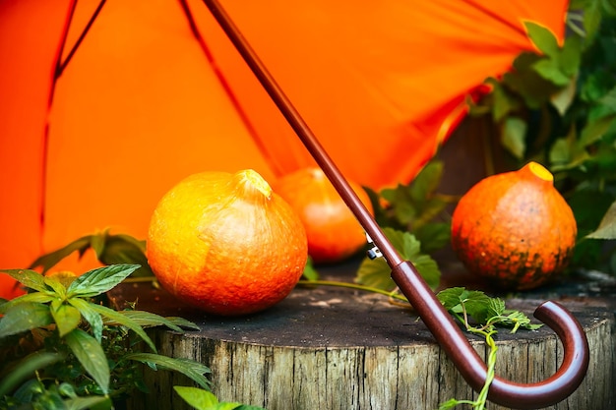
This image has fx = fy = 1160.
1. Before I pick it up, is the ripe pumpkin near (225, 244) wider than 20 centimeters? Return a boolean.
False
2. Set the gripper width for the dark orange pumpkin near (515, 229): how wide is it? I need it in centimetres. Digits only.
13.9
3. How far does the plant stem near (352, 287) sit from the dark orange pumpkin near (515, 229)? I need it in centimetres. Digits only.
20.0
